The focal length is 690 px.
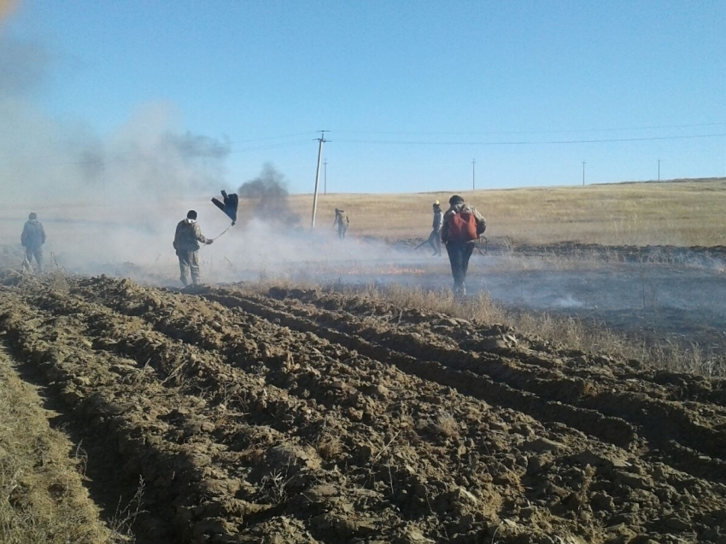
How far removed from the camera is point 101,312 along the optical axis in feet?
34.5

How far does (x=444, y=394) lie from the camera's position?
6.28 meters

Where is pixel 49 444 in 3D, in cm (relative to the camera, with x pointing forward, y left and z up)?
(528, 241, -133)

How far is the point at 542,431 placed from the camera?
17.5 feet

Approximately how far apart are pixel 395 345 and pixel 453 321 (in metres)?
1.40

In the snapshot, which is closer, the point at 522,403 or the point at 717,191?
the point at 522,403

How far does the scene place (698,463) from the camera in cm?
475

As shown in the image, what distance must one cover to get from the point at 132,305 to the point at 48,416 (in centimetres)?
532

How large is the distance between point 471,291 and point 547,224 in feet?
104

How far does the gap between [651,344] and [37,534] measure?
7.40m

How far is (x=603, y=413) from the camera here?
229 inches

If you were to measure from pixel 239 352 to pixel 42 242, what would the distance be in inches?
633

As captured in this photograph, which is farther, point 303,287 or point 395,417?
point 303,287

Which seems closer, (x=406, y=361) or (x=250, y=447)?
(x=250, y=447)

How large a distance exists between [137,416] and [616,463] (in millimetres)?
3748

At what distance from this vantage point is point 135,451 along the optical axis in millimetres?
5109

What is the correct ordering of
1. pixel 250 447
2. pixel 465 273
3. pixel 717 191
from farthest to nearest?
pixel 717 191 → pixel 465 273 → pixel 250 447

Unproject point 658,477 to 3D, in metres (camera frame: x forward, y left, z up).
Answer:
(4.46, -1.91, -1.33)

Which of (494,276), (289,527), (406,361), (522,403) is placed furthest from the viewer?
(494,276)

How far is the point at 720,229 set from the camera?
33.2 meters

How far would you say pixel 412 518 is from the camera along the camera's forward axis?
390 centimetres

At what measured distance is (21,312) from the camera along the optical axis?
11.1m

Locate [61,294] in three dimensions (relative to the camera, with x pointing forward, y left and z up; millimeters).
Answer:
(13148, 5775, -425)
